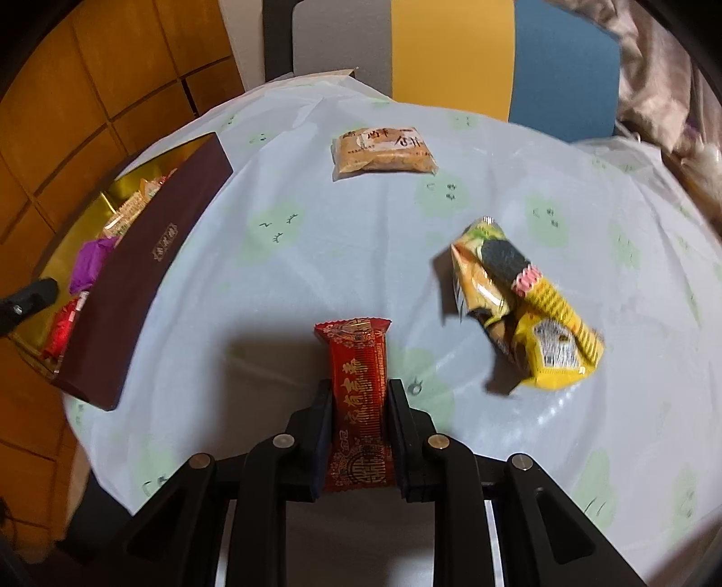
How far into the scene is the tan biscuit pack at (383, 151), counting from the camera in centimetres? Roughly 19.9 centimetres.
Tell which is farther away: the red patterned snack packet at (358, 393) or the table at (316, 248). The table, I'd say.
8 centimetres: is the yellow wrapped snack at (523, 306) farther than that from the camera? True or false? True
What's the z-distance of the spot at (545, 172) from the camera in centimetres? Estimated at 21.7 centimetres.
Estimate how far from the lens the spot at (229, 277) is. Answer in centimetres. Roughly 17.1 centimetres from the viewpoint.
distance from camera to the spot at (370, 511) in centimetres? Estimated at 9.8 centimetres.
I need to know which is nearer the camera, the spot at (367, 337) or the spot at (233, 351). That's the spot at (367, 337).
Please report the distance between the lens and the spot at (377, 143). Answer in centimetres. 20.8 centimetres, roughly.
